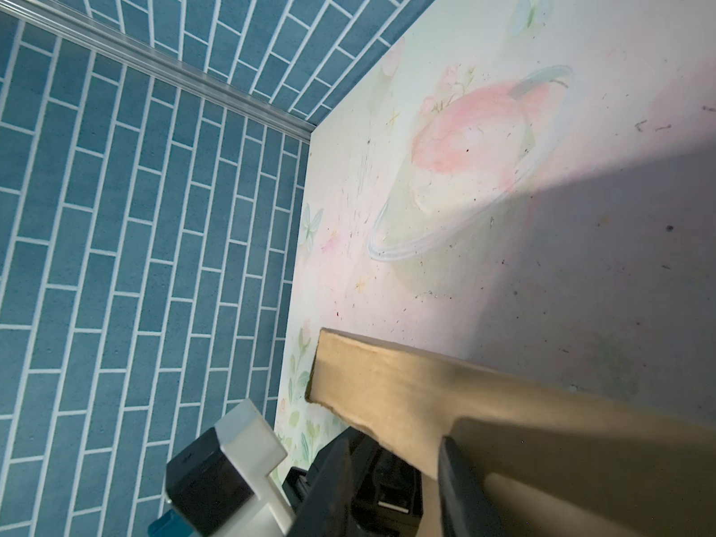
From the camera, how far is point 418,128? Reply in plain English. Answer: Point 418,128 lies at roughly 36.8 cm from the camera.
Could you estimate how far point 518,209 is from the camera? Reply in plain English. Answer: Point 518,209 sits 23.2 cm from the camera.
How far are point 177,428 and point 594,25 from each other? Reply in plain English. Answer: Between point 177,428 and point 594,25, the distance is 79.5 cm.
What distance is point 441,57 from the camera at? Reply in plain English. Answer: Point 441,57 lies at roughly 35.1 cm from the camera.
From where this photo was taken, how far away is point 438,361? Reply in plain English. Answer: The z-distance from the camera to point 438,361 is 9.4 cm.
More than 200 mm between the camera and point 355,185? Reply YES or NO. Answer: YES
